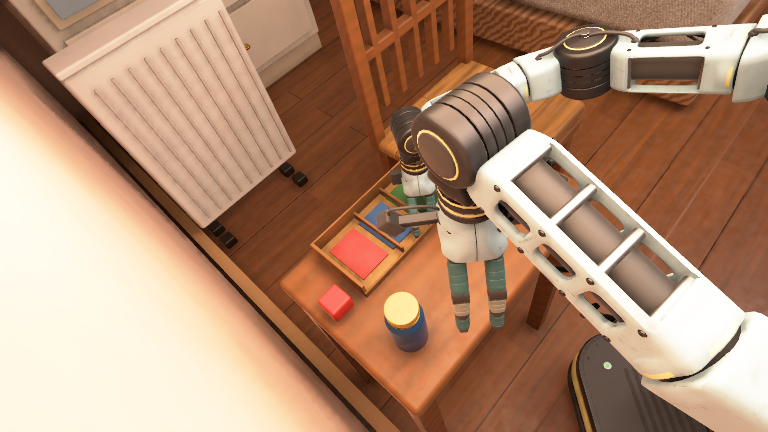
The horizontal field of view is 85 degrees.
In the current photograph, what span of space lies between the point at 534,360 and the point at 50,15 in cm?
227.1

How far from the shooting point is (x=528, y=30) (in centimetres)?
221.7

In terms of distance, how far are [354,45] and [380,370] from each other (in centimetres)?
87.7

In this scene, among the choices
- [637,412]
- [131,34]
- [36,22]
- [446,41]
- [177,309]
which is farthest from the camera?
[36,22]

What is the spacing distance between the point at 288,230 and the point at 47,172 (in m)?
1.572

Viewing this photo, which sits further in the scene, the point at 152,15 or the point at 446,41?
the point at 446,41

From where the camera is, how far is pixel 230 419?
0.818ft

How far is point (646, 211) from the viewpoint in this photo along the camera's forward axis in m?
1.706

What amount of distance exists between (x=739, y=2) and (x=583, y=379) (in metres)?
1.587

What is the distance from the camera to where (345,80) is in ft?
8.354

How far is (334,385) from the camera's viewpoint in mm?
1438

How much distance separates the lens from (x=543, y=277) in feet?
3.980

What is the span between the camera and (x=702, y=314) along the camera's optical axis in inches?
9.74

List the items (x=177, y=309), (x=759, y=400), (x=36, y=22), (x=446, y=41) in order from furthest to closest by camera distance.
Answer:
1. (x=36, y=22)
2. (x=446, y=41)
3. (x=177, y=309)
4. (x=759, y=400)

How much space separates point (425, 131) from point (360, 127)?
2035 mm

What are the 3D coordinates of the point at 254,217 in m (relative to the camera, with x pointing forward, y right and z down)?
(2.050, -0.633, 0.007)

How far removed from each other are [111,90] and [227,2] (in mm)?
1106

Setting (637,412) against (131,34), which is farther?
(131,34)

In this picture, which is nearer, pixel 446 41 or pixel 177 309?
pixel 177 309

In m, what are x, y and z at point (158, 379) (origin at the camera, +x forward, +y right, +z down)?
(0.206, -0.111, 0.080)

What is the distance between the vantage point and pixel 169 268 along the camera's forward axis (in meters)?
0.573

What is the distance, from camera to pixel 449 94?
30.5 centimetres

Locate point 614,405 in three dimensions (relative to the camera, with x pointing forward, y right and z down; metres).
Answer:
(1.128, 0.620, 0.510)
